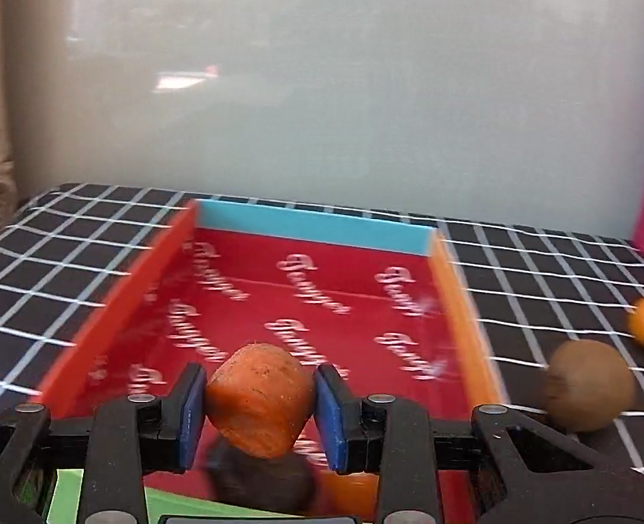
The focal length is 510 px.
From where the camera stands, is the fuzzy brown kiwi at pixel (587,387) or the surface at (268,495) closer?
surface at (268,495)
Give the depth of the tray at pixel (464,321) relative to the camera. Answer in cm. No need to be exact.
24
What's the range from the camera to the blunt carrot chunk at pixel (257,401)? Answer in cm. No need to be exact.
12
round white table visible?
no
